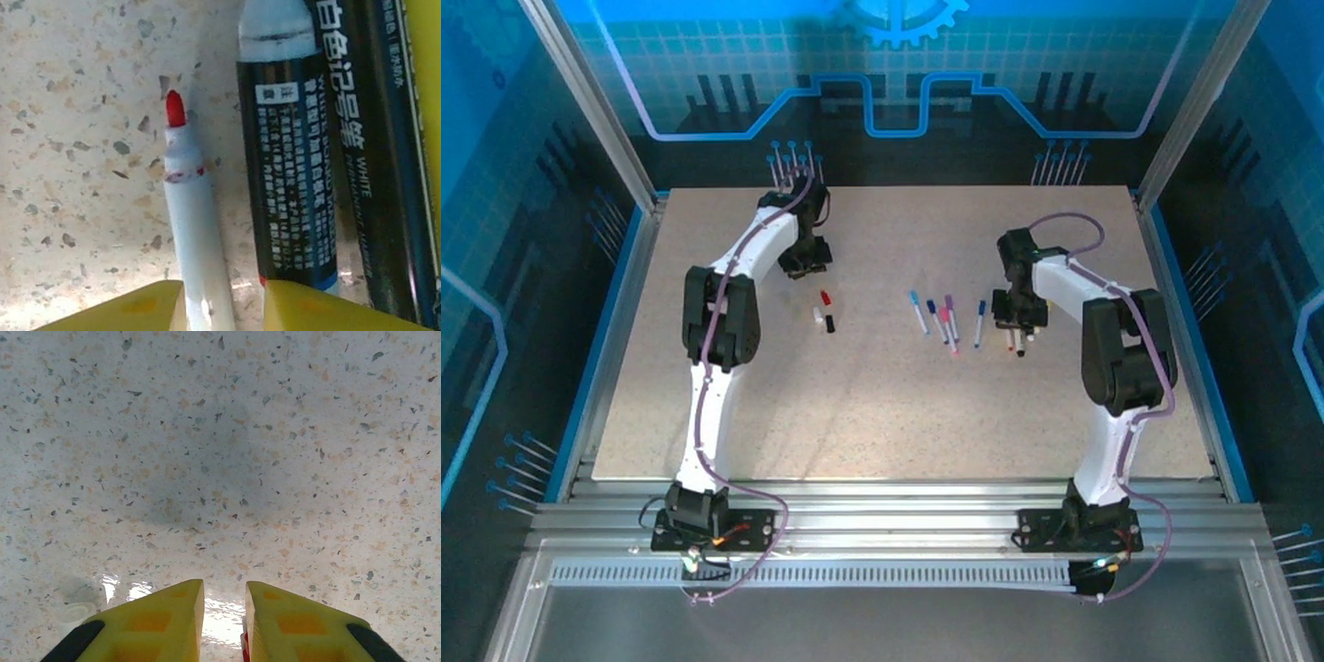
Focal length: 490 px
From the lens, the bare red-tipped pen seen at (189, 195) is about 10 cm away.
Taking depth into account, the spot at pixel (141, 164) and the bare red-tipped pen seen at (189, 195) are 1 cm apart.
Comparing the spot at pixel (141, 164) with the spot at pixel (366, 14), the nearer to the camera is the spot at pixel (366, 14).
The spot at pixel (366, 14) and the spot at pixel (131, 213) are 6 cm apart.
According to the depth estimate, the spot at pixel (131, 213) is 10 cm from the camera.
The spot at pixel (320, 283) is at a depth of 9 cm.
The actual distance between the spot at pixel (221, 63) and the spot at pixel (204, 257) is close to 4 cm.
